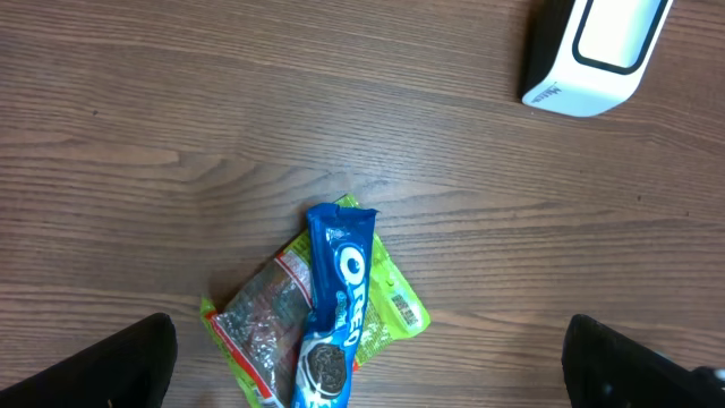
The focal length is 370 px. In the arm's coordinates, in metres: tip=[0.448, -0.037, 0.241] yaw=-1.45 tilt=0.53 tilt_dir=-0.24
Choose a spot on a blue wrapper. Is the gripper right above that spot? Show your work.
Blue wrapper: at (341, 226)
Spot straight below the gripper: (312, 256)
Offset right in the picture: about 0.021 m
Offset up in the picture: about 0.024 m
Picture right, in the arm's axes = (cos(yaw), sin(yaw)) = (cos(-1.45), sin(-1.45)) = (0.121, -0.993)
Picture up, in the arm's axes = (-sin(yaw), cos(yaw)) = (0.993, 0.121)
Move = offset right * picture right + offset up * picture up = 0.021 * (0.121, -0.993) + 0.024 * (0.993, 0.121) = (0.026, -0.018) m
New position = tip + move = (0.448, -0.037) + (0.026, -0.018) = (0.474, -0.055) m
Length of the move = sqrt(0.026^2 + (-0.018)^2) = 0.032 m
Lined up (within 0.02 m)? 0.032 >= 0.02, so no
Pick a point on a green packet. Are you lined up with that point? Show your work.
Green packet: at (255, 332)
Spot straight below the gripper: (312, 256)
Offset right in the picture: about -0.044 m
Offset up in the picture: about -0.062 m
Picture right, in the arm's axes = (cos(yaw), sin(yaw)) = (cos(-1.45), sin(-1.45)) = (0.121, -0.993)
Picture up, in the arm's axes = (-sin(yaw), cos(yaw)) = (0.993, 0.121)
Move = offset right * picture right + offset up * picture up = -0.044 * (0.121, -0.993) + (-0.062) * (0.993, 0.121) = (-0.067, 0.036) m
New position = tip + move = (0.448, -0.037) + (-0.067, 0.036) = (0.381, -0.001) m
Length of the move = sqrt((-0.067)^2 + 0.036^2) = 0.076 m
Lined up (within 0.02 m)? 0.076 >= 0.02, so no
